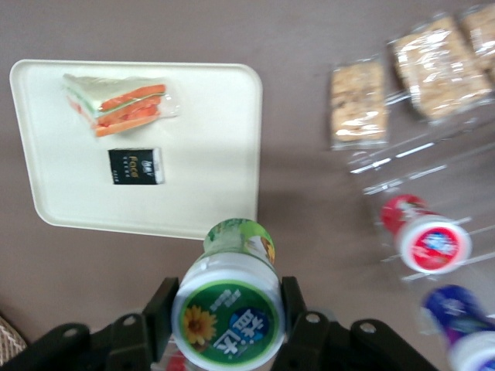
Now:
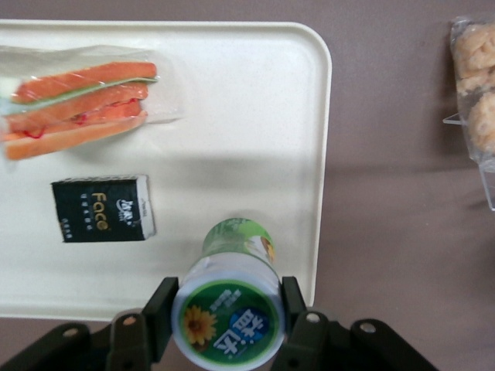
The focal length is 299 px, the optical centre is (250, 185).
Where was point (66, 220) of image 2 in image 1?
[115, 171]
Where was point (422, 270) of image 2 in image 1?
[323, 212]
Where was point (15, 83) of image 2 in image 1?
[99, 103]
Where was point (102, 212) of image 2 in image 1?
[134, 167]
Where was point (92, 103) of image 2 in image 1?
[131, 109]
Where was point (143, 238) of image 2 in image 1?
[156, 183]
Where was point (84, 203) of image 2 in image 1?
[125, 162]
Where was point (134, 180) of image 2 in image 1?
[152, 150]
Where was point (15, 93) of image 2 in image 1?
[100, 107]
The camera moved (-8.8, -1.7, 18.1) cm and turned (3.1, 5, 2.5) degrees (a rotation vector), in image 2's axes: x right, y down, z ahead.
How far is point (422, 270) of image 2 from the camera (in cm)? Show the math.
Match in image 1: (323, 212)
Lens distortion: small
With the camera's turn undone = (323, 212) rotated by (-3.1, -5, -2.5) degrees = (298, 225)
Disparity in x = 298 − 422 = -124 px
Pixels from centre = 298 − 250 = 48 px
Depth = (focal length × move right − pixels from centre × move ahead) ÷ disparity = (299 × (-8.8) − 48 × 18.1) ÷ (-124) = (-2631.2 − 868.8) ÷ (-124) = -3500 ÷ (-124) = 28.2 cm
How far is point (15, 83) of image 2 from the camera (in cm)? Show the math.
Match in image 1: (99, 103)
Lens distortion: small
With the camera's turn undone = (99, 103) rotated by (-3.1, -5, -2.5) degrees = (64, 124)
Disparity in x = 64 − 15 = 49 px
Pixels from centre = 64 − 250 = -186 px
Depth = (focal length × move right − pixels from centre × move ahead) ÷ disparity = (299 × (-8.8) − (-186) × 18.1) ÷ 49 = (-2631.2 − (-3366.6)) ÷ 49 = 735.4 ÷ 49 = 15.0 cm
